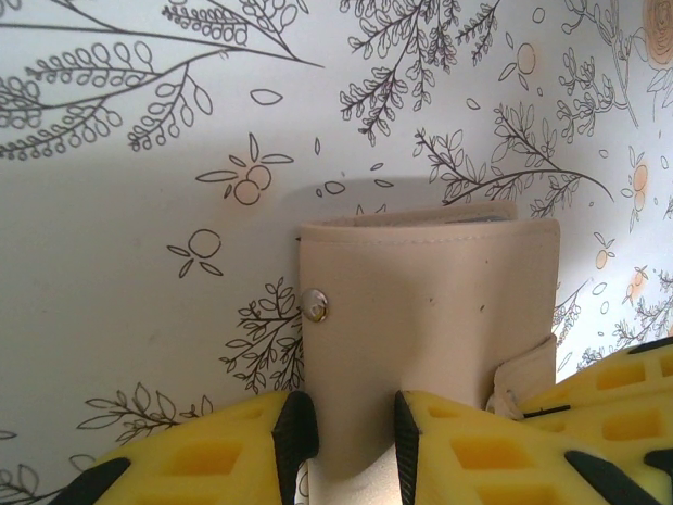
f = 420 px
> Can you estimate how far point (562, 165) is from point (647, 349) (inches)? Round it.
I get 3 inches.
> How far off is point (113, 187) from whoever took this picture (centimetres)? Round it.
The camera is 7 centimetres from point (113, 187).
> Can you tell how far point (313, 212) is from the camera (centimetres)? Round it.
The camera is 9 centimetres from point (313, 212).
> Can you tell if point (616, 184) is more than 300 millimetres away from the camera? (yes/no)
No.
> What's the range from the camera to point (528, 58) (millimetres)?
I'd estimate 125 millimetres.
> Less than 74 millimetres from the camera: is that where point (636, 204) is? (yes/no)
No.
